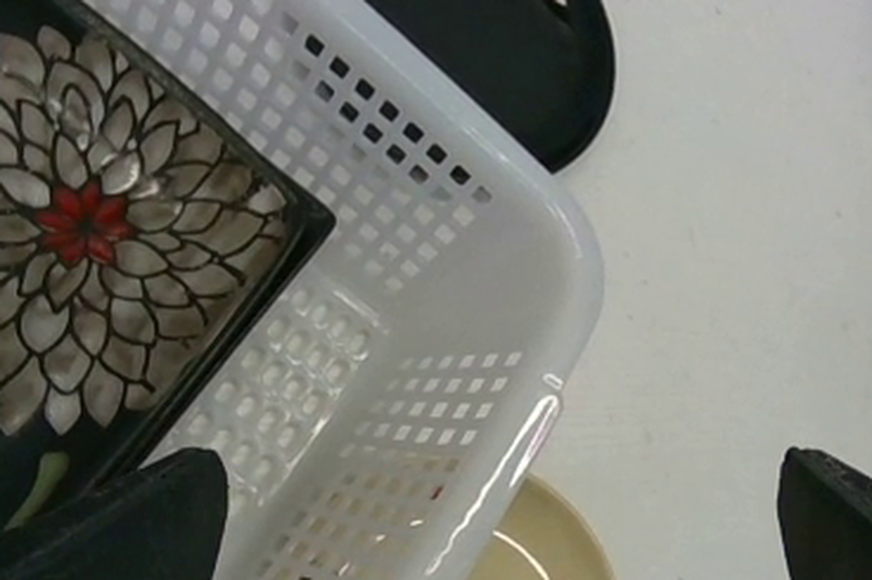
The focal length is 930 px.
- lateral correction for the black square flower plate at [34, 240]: left
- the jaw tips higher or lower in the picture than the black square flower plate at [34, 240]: lower
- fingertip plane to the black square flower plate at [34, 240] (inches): 5.2
